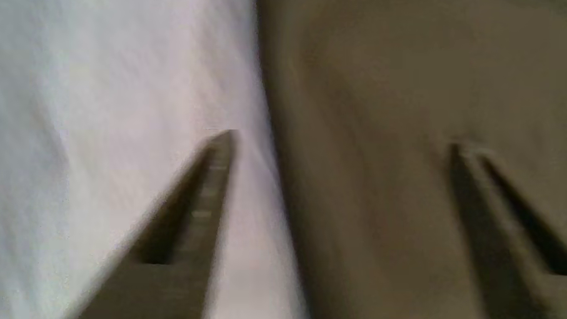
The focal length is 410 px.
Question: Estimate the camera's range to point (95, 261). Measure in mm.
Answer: 199 millimetres.

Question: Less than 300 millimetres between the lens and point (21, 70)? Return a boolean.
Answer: True

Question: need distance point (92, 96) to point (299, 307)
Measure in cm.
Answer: About 15.1 centimetres.

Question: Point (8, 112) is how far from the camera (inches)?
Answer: Estimated at 7.4 inches.

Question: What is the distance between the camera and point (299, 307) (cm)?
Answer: Roughly 22.3 centimetres.

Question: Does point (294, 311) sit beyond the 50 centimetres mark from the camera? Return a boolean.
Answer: False

